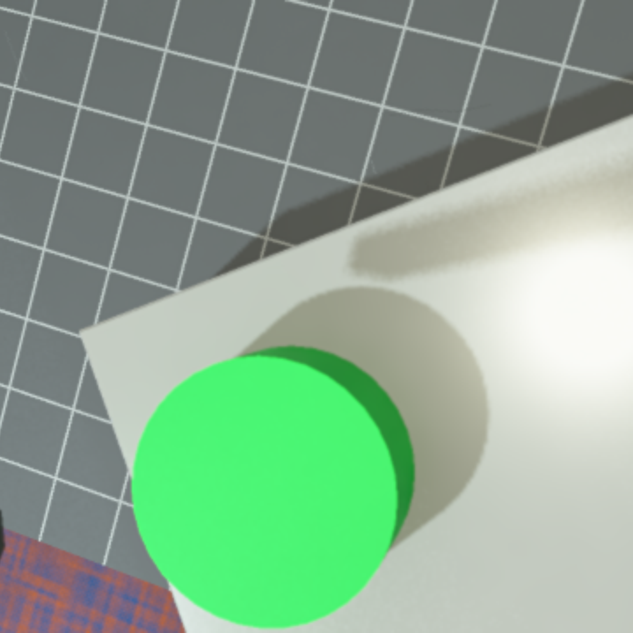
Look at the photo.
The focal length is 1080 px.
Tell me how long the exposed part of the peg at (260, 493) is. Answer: 2 cm
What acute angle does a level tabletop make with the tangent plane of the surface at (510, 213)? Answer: 0 degrees
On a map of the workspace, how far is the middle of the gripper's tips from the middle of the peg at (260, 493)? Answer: 2 cm
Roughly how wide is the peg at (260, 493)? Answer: 4 cm
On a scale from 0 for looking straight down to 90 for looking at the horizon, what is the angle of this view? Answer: 13 degrees
